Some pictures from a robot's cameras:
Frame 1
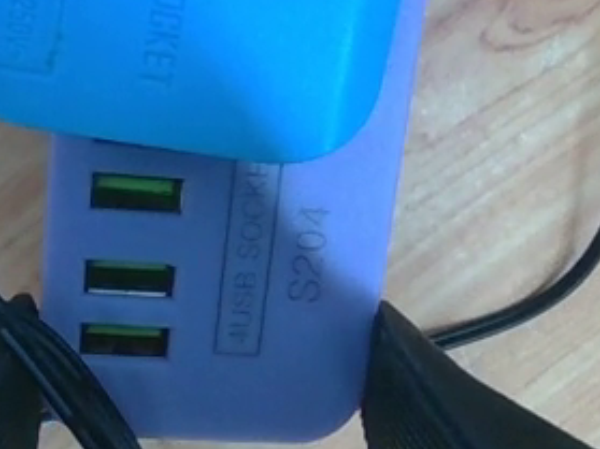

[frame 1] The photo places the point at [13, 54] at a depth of 9.2 centimetres.
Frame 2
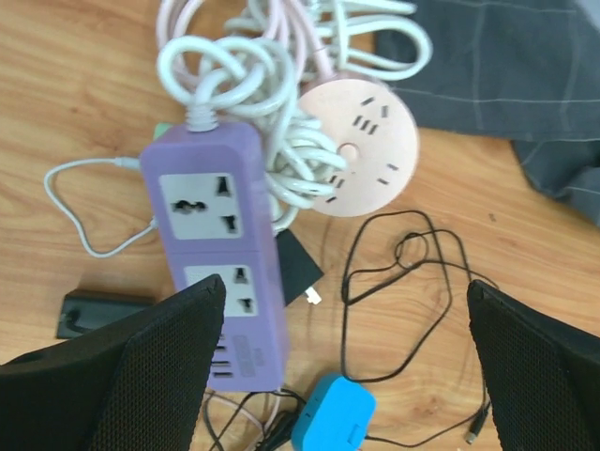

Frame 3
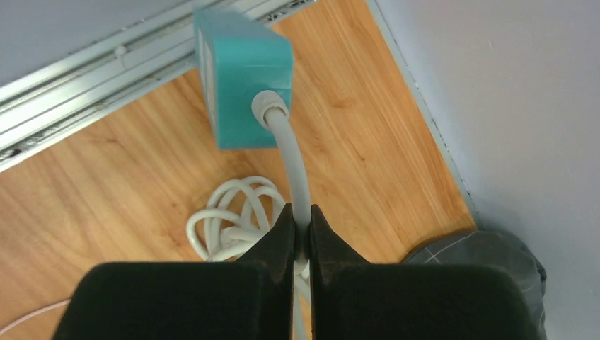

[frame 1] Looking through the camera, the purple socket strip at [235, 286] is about 12.3 centimetres away.
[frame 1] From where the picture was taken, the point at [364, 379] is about 13.0 centimetres away.
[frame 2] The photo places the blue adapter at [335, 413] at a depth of 30.0 centimetres.
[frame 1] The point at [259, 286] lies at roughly 12.4 centimetres from the camera.
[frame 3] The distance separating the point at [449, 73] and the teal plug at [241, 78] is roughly 25.4 centimetres.
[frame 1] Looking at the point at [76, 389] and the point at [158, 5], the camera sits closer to the point at [158, 5].
